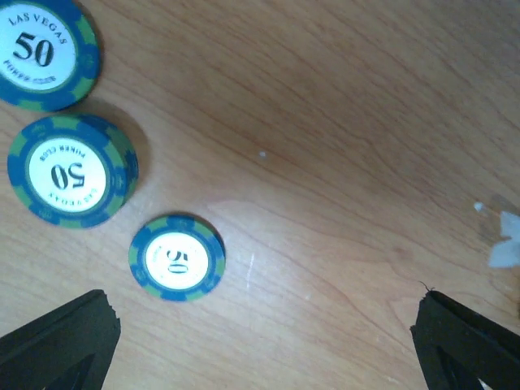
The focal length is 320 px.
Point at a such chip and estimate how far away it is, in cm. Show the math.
Position in the image: (175, 253)
Edges: (128, 257), (224, 257)
Size in pixels = 224 - 128 = 96 px
Physical size: about 3.9 cm
Depth = focal length * physical size / size in pixels = 320 * 3.9 / 96 = 13.0 cm
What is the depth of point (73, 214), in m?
0.112
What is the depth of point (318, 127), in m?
0.120
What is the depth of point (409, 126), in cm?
12.2
